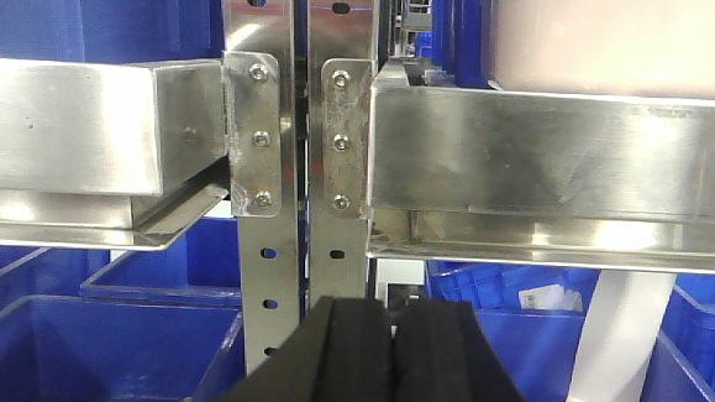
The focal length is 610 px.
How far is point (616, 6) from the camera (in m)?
0.46
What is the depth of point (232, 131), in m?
0.44
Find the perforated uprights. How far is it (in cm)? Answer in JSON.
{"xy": [257, 275], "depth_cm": 50.9}
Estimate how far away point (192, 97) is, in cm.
37.1
